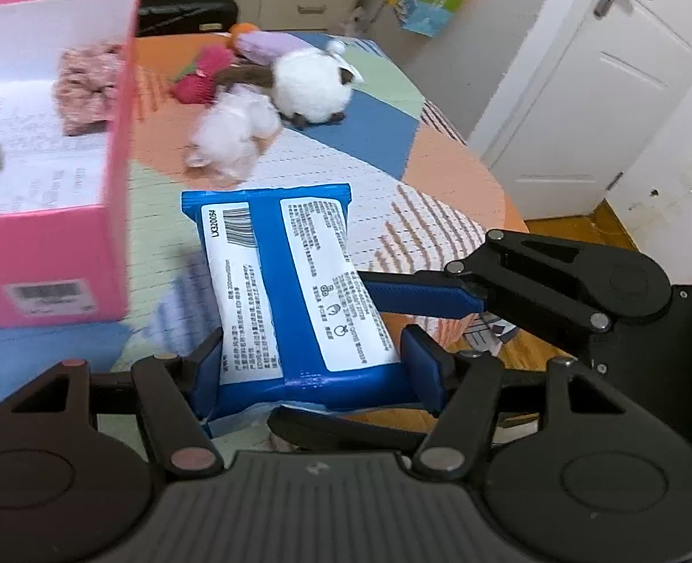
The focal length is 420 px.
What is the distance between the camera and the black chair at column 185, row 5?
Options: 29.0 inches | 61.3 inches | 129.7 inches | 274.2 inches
29.0 inches

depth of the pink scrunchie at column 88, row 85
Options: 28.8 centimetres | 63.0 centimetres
28.8 centimetres

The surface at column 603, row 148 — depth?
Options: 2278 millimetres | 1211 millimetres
1211 millimetres

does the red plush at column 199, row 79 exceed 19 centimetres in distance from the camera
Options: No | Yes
Yes

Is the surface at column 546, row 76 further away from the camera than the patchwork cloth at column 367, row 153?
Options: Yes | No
Yes

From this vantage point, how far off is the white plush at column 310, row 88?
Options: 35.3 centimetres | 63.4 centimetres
35.3 centimetres

